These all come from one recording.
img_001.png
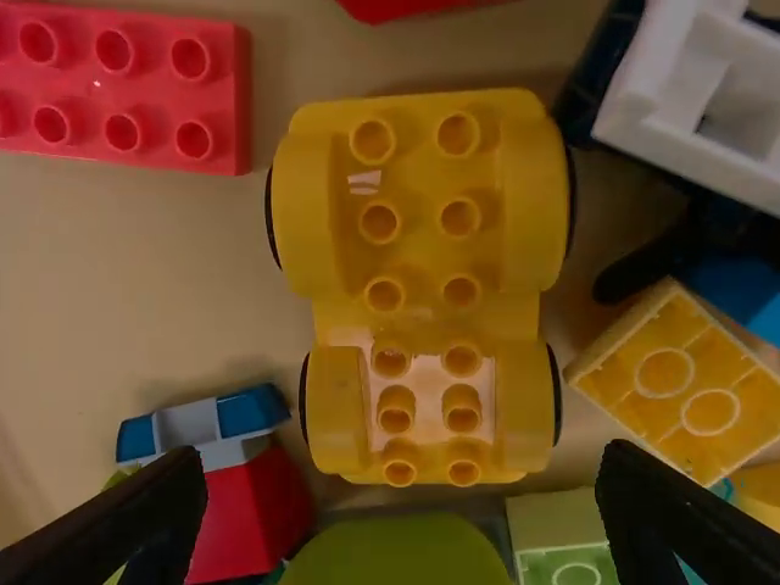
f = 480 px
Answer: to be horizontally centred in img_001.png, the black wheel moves right.
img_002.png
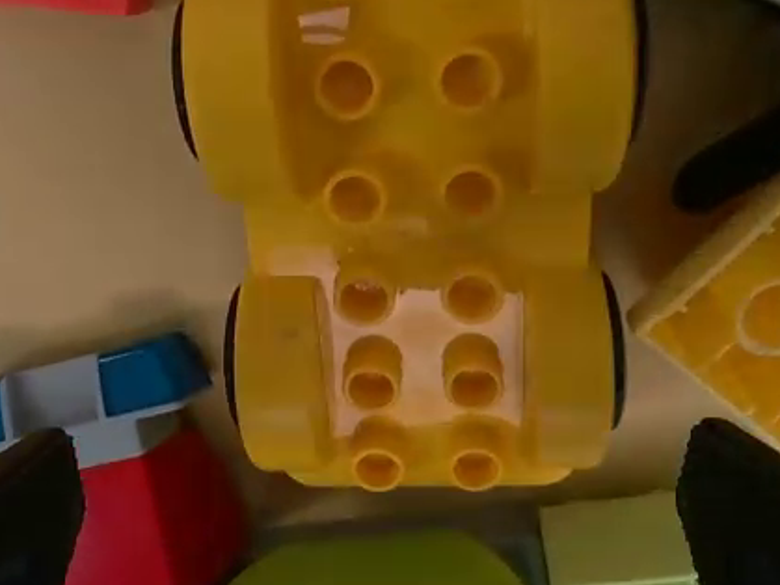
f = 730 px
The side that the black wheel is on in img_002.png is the left.
